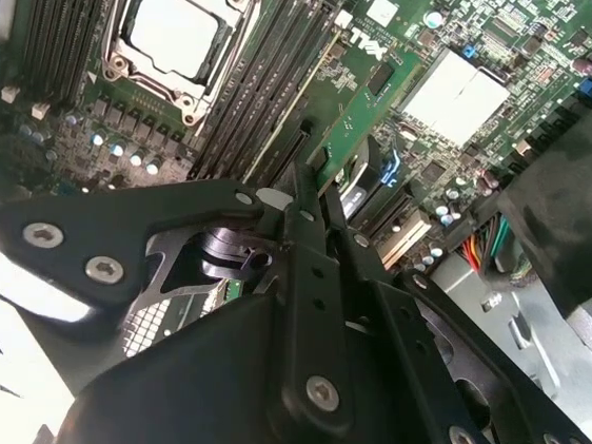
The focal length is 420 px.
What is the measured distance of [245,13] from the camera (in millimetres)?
228

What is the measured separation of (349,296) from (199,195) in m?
0.048

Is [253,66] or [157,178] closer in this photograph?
[253,66]

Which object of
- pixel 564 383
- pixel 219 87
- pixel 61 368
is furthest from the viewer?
pixel 219 87

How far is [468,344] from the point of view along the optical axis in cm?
10.7

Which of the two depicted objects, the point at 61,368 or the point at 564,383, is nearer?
the point at 61,368

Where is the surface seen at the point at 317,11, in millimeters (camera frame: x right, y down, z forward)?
(12, -115, 223)

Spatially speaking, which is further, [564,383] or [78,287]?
[564,383]

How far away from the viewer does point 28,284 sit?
0.221ft

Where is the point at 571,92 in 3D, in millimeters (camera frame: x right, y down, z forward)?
(158, -74, 241)

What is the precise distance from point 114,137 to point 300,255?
0.232 m

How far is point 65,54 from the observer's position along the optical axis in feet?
0.817

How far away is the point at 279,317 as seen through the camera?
0.273ft

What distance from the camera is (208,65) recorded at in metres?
0.246

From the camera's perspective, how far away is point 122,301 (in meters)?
0.071

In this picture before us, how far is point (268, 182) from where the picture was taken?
0.284 m

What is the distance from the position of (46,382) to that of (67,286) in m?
0.017

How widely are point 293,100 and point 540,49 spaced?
0.458 feet

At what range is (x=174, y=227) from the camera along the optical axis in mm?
95

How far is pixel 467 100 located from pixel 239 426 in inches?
8.95

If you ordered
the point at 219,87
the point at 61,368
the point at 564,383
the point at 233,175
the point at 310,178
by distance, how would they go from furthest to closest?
the point at 233,175 → the point at 219,87 → the point at 564,383 → the point at 310,178 → the point at 61,368

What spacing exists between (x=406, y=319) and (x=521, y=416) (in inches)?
1.17

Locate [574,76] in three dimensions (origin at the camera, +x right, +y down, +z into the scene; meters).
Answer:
(0.157, -0.082, 0.236)
